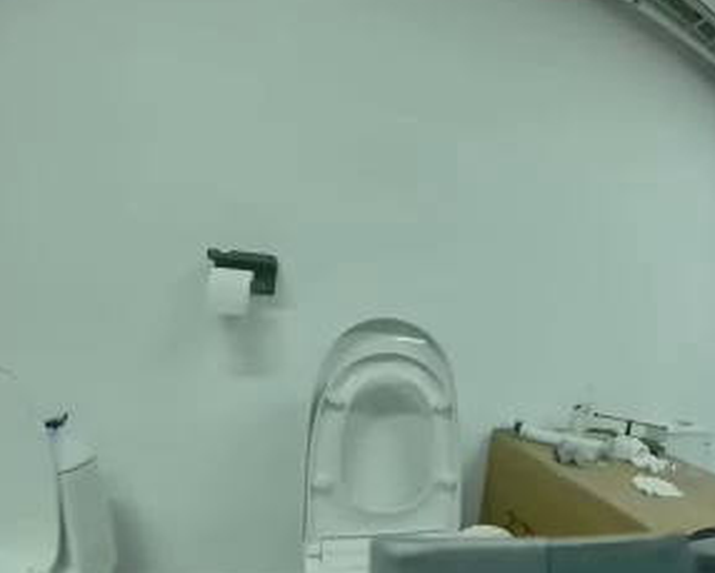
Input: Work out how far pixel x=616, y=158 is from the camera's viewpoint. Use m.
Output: approximately 1.32 metres
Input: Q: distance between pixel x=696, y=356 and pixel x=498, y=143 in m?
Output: approximately 1.34 metres
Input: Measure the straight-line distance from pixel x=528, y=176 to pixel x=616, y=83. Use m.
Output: approximately 0.67 metres
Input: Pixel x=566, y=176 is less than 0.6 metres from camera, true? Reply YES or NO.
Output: NO
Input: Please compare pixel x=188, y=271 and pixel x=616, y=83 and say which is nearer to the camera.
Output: pixel x=188, y=271
